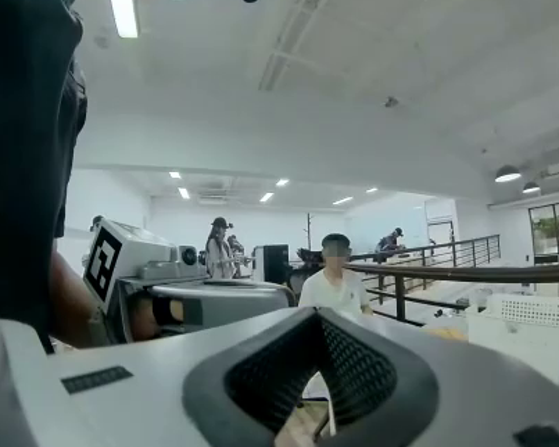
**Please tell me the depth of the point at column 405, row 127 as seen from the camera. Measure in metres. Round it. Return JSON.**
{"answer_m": 3.3}

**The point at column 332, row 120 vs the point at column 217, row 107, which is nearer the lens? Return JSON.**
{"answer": "point at column 217, row 107"}

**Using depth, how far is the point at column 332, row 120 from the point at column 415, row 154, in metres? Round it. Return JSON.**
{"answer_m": 1.9}

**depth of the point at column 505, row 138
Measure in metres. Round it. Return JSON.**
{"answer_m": 2.9}

